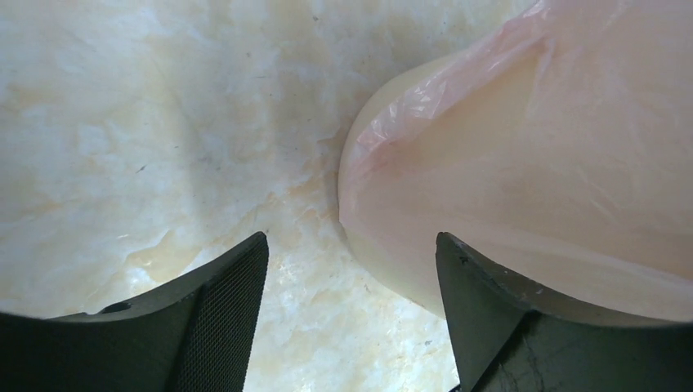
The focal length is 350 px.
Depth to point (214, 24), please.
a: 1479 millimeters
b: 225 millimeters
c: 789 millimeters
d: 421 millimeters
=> b
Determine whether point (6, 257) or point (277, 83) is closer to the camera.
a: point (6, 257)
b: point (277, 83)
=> a
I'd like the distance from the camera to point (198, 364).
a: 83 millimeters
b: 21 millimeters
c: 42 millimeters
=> a
